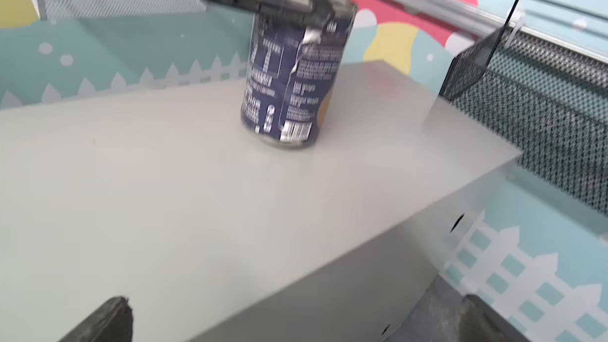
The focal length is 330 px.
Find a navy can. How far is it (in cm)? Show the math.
Position in the image: (296, 54)
Edges: (251, 52), (335, 78)
Size in the image = √((335 - 251)² + (78 - 52)²) = 88 px
True size ≈ 6.6 cm
Distance from the camera = focal length · true size / size in the image = 330 · 6.6 / 88 = 24.8 cm
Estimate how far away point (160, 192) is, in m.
0.22
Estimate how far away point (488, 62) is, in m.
0.49
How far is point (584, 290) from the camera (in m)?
0.51
